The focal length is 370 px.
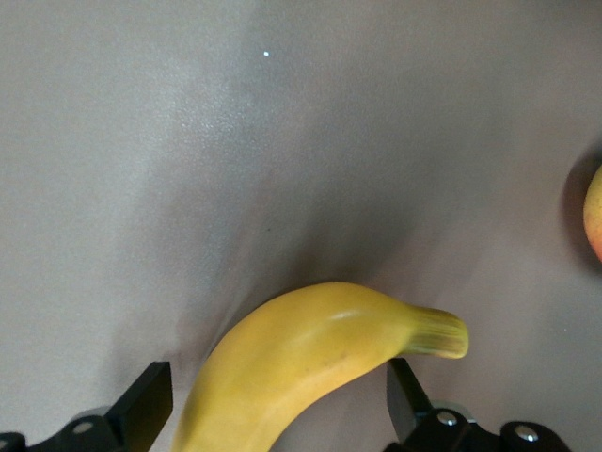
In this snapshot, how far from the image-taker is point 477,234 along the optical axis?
16.5cm

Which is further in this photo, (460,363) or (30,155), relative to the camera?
(460,363)

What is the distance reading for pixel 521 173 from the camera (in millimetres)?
164

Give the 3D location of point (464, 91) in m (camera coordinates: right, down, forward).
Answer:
(0.069, -0.060, 0.156)

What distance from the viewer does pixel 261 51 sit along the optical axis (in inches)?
5.63

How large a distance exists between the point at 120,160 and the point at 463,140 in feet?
0.47

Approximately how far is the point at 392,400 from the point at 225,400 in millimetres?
63

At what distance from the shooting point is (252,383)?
12.2 cm

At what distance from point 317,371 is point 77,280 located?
3.98 inches

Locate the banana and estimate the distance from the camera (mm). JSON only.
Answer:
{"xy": [310, 363], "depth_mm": 124}

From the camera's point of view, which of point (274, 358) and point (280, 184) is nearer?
point (274, 358)

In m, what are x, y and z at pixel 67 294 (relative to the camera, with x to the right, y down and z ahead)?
(-0.095, 0.026, 0.144)

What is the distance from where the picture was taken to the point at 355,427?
6.67 inches

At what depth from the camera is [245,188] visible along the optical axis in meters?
0.15

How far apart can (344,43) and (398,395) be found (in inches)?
5.38

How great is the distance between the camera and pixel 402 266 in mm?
162

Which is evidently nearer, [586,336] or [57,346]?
[57,346]

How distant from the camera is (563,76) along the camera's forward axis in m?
0.16
